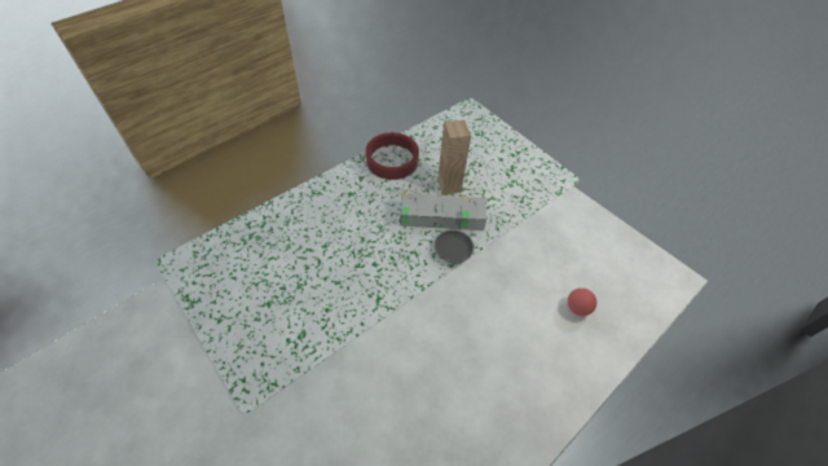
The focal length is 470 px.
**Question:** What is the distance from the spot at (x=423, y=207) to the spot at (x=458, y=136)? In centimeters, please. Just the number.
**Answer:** 12.0

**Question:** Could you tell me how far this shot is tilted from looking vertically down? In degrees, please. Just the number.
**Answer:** 36

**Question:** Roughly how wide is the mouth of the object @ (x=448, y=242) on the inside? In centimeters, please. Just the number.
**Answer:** 5.5

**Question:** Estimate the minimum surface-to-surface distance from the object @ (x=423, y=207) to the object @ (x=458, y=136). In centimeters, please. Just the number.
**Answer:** 2.5

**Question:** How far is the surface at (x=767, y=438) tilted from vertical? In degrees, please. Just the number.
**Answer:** 0

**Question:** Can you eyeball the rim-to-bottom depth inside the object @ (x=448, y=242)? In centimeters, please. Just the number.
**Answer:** 0.8

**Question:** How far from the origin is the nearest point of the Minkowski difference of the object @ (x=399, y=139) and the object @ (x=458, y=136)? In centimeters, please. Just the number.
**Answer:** 4.2

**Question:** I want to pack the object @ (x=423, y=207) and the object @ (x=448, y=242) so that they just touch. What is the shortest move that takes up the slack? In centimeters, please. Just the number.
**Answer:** 0.9

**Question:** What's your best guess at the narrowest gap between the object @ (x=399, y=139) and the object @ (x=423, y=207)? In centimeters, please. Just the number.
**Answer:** 5.5

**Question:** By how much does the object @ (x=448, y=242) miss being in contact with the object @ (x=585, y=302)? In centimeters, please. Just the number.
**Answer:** 14.6

